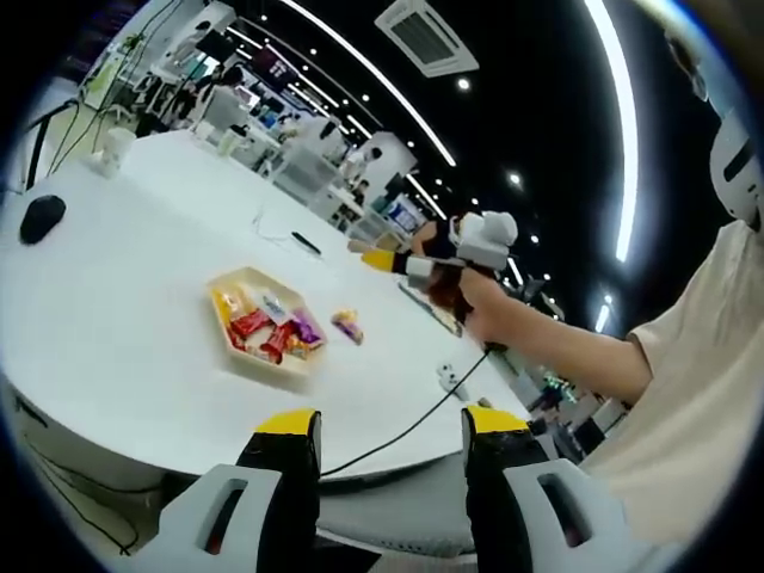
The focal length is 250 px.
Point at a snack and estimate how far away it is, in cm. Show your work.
Position in the image: (343, 319)
Opposite edges: (337, 312), (362, 333)
Apparent span = sqrt((362 - 337)^2 + (333 - 312)^2) = 33 px
Physical span: about 7.4 cm
Depth = focal length * physical span / apparent span = 250 * 7.4 / 33 = 56.1 cm
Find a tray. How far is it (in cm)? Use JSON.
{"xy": [251, 277], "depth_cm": 39.4}
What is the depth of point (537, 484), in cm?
4.4
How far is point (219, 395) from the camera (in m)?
0.217
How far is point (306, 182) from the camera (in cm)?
185.7
